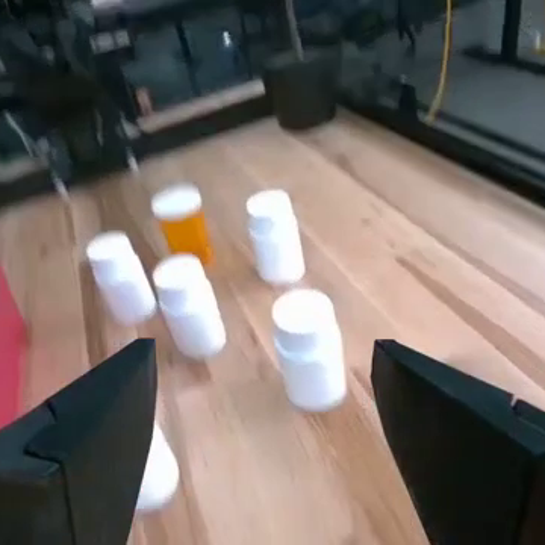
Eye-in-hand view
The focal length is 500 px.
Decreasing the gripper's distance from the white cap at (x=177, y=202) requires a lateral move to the left.
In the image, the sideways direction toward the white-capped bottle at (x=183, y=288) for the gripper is left.
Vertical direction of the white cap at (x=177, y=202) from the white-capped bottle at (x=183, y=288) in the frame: up
